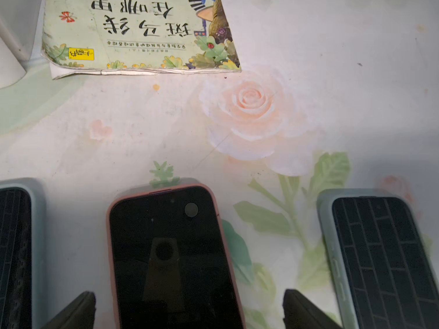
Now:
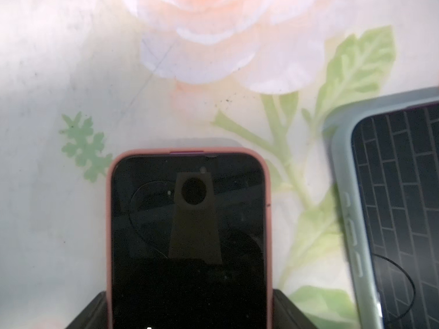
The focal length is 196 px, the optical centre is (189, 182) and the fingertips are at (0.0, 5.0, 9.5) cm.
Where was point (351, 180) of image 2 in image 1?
[333, 233]
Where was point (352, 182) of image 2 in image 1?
[334, 235]
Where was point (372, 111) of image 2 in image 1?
[341, 195]
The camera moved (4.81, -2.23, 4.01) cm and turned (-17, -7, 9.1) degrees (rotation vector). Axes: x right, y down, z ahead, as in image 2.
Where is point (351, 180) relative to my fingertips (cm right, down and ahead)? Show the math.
Match in image 1: (333, 233)
Lens distortion: small, but non-square pixels can throw off triangulation
Depth ~ 8.8 cm
Right of the camera = (x - centre x) * depth / focal length = (351 - 189) * 8.8 / 196 = 7.3 cm
Down from the camera = (y - centre y) * depth / focal length = (180 - 182) * 8.8 / 196 = -0.1 cm
From the fingertips = (right, down, depth) - fingertips = (7.3, -0.1, 8.8) - (0.0, 5.0, 9.5) = (7.3, -5.1, -0.7) cm
Between the fingers? no
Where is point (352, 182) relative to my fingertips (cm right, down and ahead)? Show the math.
Match in image 1: (334, 235)
Lens distortion: small, but non-square pixels can throw off triangulation
Depth ~ 8.8 cm
Right of the camera = (x - centre x) * depth / focal length = (352 - 189) * 8.8 / 196 = 7.3 cm
Down from the camera = (y - centre y) * depth / focal length = (182 - 182) * 8.8 / 196 = 0.0 cm
From the fingertips = (right, down, depth) - fingertips = (7.3, 0.0, 8.8) - (0.0, 5.0, 9.5) = (7.3, -5.0, -0.7) cm
Between the fingers? no
